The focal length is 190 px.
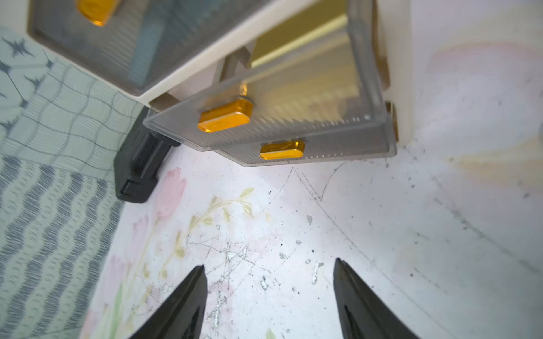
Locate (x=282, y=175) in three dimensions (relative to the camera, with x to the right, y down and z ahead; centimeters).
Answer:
(1.8, 1.1, 25.4)

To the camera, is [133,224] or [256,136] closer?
[256,136]

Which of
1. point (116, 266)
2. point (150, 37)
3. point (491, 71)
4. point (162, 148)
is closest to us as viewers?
point (150, 37)

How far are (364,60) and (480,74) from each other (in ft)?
0.537

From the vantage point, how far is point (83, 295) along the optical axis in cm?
50.5

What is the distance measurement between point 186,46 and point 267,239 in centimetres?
19.9

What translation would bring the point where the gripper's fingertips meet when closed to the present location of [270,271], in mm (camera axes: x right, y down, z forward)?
(1, 62, 125)

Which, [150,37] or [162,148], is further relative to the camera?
[162,148]

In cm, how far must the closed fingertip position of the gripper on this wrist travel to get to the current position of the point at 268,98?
9.2

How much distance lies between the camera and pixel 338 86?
0.099m

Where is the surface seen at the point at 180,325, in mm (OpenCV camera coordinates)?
(-32, 54, 69)

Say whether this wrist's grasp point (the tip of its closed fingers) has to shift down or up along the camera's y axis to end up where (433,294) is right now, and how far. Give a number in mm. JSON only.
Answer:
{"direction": "down", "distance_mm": 37}

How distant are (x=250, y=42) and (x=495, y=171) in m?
0.192

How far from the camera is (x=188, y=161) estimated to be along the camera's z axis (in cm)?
41.3

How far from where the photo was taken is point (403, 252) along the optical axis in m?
0.156

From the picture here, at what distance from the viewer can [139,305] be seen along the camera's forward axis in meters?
0.353

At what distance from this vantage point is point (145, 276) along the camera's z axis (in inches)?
14.57

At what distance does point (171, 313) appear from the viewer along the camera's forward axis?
0.212 ft

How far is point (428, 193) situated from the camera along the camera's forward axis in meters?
0.159

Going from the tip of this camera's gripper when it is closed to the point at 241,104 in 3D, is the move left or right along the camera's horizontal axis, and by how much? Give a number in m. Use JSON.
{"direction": "left", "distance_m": 0.018}

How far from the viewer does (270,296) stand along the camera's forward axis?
0.209 m

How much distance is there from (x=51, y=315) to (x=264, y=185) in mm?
634

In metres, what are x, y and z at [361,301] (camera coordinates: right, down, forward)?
(0.034, 0.046, 0.069)

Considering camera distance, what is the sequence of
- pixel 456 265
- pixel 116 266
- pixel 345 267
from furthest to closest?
pixel 116 266 > pixel 456 265 > pixel 345 267

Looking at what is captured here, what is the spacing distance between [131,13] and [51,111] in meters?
0.614

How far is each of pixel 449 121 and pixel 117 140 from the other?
0.760m

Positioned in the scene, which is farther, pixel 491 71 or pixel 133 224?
pixel 133 224
